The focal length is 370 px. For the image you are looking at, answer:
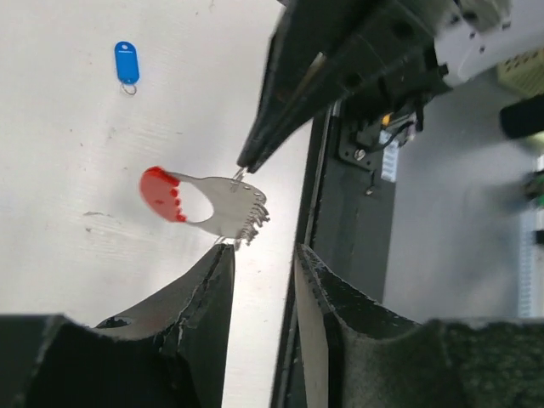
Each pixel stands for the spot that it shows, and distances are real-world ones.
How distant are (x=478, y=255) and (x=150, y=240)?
543mm

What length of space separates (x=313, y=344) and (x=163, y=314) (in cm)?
3.7

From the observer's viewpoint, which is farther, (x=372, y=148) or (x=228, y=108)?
(x=372, y=148)

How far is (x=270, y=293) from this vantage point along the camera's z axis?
440mm

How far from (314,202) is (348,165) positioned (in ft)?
0.263

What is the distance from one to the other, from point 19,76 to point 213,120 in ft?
0.643

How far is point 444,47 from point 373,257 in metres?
0.277

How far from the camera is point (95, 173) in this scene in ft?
1.211

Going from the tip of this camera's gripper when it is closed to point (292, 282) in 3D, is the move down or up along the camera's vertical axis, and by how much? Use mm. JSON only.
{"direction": "down", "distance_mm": 78}

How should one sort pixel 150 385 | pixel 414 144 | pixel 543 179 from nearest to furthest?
pixel 150 385 → pixel 414 144 → pixel 543 179

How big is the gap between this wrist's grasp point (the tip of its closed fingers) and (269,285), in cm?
30.2

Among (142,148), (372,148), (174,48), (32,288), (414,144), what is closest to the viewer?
(32,288)

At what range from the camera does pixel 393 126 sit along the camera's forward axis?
0.555 metres

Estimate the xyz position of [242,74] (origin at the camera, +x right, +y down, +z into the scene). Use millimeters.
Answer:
(-37, -163, 464)

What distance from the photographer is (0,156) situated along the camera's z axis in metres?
0.333

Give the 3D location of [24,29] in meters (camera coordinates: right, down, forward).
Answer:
(-0.244, -0.172, 0.357)

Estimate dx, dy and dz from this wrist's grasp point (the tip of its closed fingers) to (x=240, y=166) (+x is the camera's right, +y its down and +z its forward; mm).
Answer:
(-14, -41, 60)

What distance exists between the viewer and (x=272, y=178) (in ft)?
1.517

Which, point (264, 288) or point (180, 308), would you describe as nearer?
point (180, 308)

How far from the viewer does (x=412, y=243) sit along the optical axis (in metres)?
0.563

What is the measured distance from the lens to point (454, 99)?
65.9cm

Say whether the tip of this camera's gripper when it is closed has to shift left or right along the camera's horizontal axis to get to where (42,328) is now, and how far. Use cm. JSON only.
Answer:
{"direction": "left", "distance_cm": 1.7}

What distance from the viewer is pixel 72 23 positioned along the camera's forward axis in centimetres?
37.9

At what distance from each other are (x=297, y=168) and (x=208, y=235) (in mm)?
148

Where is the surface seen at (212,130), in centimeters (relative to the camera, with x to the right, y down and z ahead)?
(-7.1, -8.6, 43.4)

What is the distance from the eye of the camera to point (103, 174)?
37.2 cm

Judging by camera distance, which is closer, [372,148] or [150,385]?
[150,385]
